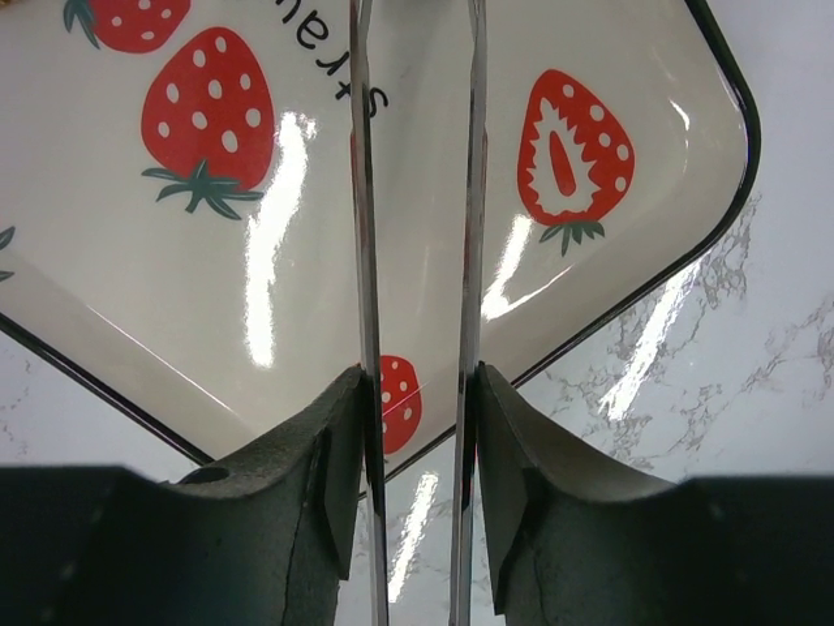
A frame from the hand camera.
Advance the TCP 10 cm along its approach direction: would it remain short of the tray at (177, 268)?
no

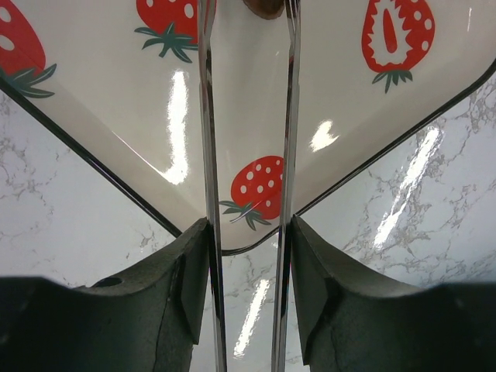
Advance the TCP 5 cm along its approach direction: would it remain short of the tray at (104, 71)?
yes

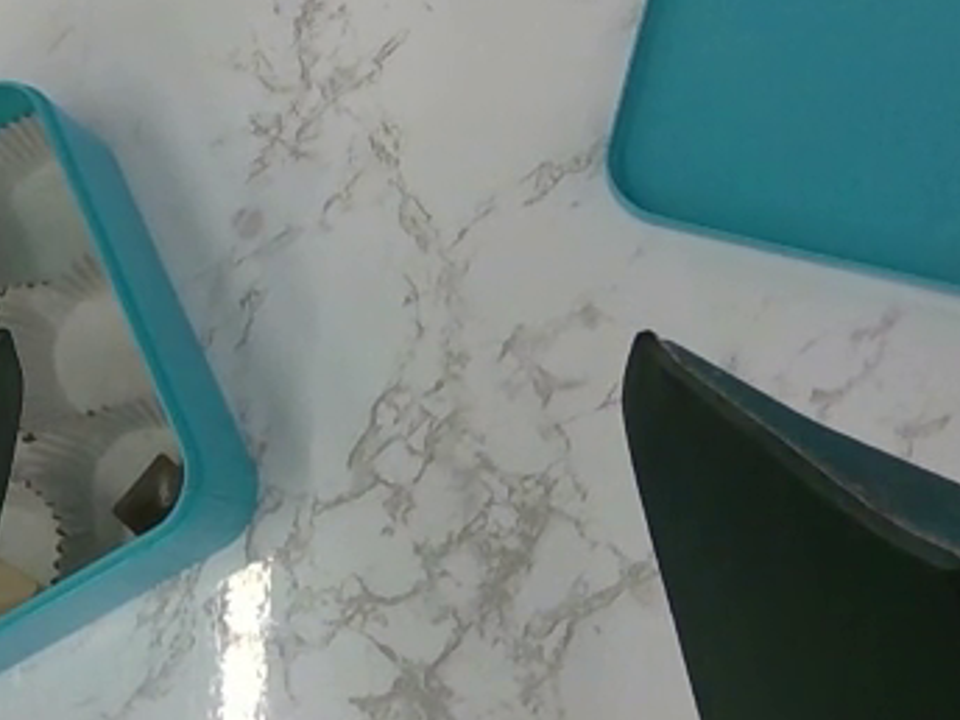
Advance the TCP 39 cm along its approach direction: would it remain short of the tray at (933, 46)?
no

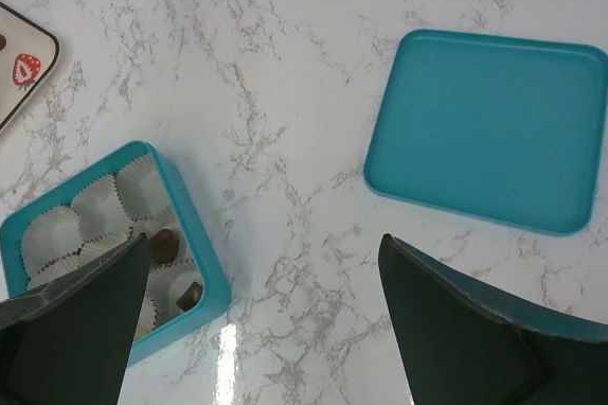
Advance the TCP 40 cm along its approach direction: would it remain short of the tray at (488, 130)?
no

